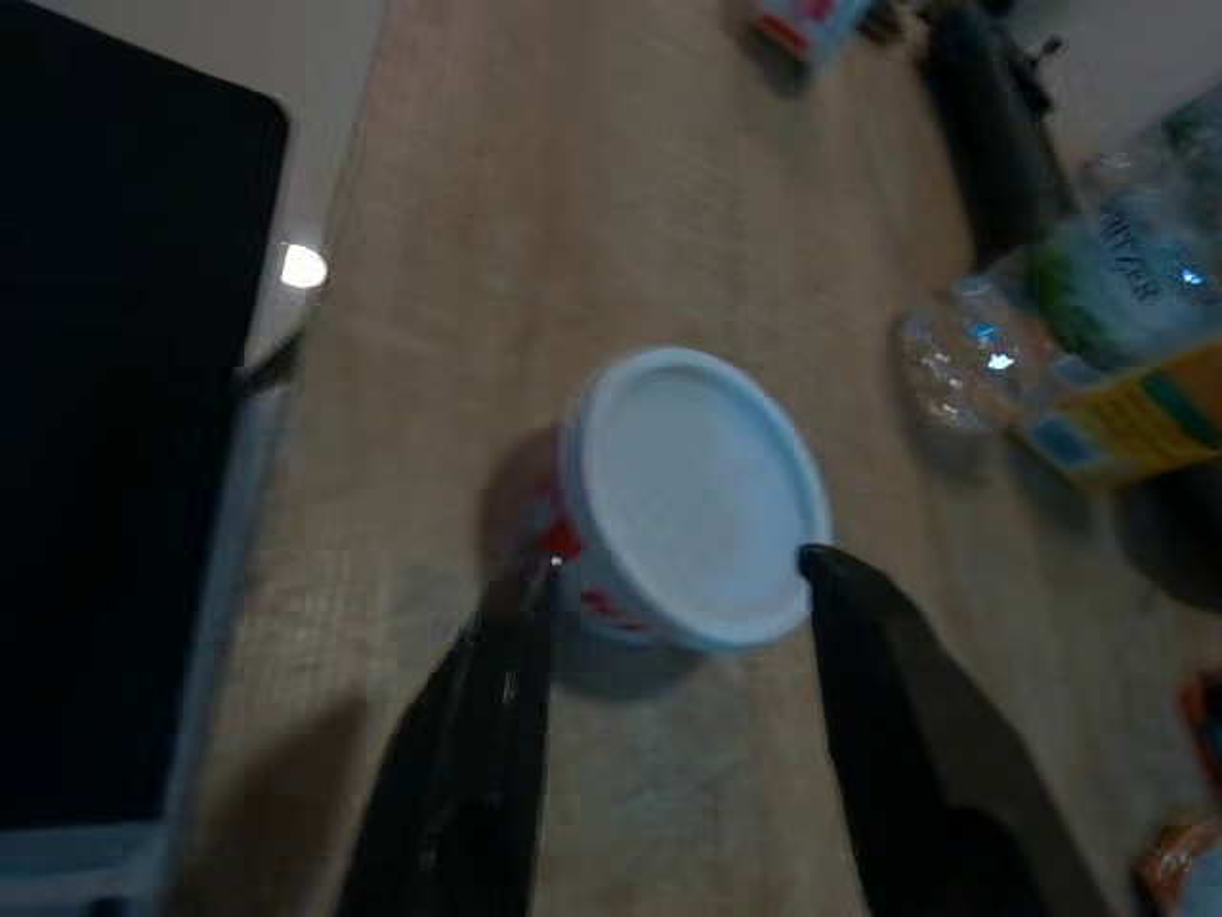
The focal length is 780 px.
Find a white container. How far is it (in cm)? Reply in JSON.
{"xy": [690, 497], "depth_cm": 16.3}
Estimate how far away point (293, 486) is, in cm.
16.3
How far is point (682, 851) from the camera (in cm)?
18.5
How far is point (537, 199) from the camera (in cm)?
23.8
